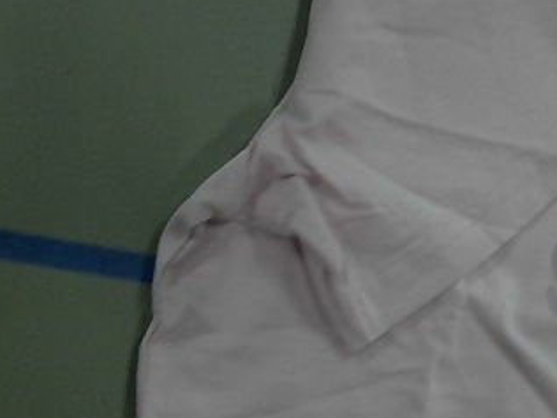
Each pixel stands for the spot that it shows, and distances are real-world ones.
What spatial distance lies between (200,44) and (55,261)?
94mm

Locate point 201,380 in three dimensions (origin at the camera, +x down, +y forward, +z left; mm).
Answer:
(58, 279, 26)

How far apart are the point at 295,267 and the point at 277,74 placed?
0.074 metres

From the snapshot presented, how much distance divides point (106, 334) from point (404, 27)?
16.3cm

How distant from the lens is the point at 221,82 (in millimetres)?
304

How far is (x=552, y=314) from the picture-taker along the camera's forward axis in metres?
0.310

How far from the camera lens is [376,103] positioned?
12.29 inches

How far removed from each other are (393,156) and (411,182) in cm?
1.2

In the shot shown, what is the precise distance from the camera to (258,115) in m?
0.305

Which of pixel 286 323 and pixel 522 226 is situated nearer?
pixel 286 323

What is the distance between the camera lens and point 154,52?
0.302m

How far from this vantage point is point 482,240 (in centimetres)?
30.9

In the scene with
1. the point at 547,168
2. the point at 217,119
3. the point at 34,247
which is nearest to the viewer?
the point at 34,247

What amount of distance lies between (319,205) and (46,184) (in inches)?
3.75

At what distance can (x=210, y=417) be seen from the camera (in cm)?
27.8

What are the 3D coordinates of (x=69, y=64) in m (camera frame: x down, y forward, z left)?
(-0.051, 0.294, 0.074)

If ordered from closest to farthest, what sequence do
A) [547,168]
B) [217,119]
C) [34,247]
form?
[34,247], [217,119], [547,168]

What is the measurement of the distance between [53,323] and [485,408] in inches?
6.11

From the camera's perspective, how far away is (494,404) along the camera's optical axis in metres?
0.298

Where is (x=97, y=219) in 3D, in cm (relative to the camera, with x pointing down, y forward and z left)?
(0.4, 28.6, 6.2)

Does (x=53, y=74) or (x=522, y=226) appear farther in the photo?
(x=522, y=226)

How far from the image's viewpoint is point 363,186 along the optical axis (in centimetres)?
30.3

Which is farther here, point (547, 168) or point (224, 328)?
point (547, 168)
